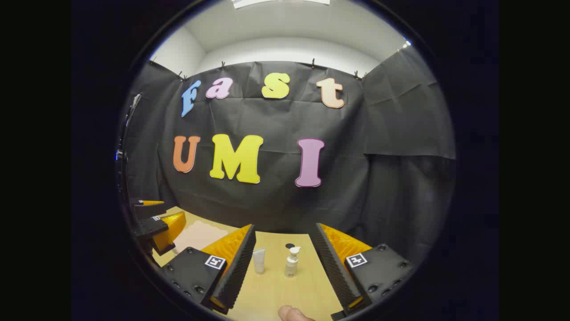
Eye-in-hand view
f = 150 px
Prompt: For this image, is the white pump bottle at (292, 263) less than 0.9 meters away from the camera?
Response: yep

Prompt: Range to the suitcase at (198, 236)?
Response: ~0.727 meters

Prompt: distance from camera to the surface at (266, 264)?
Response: ~0.590 meters

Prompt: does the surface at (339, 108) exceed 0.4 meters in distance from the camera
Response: yep

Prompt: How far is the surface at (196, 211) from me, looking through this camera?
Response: ~0.959 meters

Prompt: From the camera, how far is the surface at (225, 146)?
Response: ~0.869 meters

